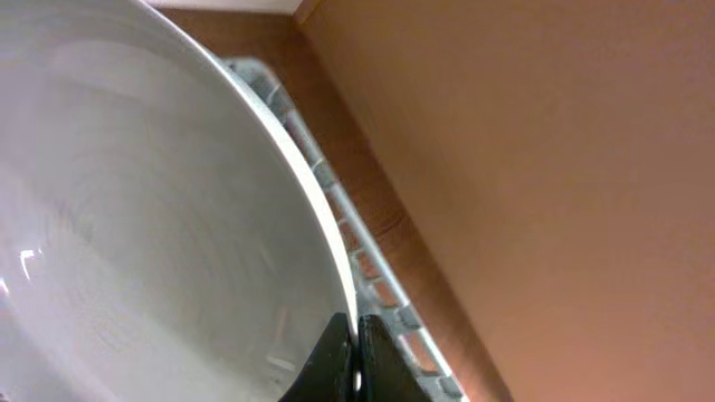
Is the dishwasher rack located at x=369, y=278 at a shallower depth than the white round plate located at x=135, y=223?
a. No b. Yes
a
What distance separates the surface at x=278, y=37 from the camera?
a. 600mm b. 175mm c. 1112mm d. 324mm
a
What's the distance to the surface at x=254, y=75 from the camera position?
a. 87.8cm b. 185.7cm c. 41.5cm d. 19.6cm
c
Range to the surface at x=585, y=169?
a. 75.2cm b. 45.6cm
b
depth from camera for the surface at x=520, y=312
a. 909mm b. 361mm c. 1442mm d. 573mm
d
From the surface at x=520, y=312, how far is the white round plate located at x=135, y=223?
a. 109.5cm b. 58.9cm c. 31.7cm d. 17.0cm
b
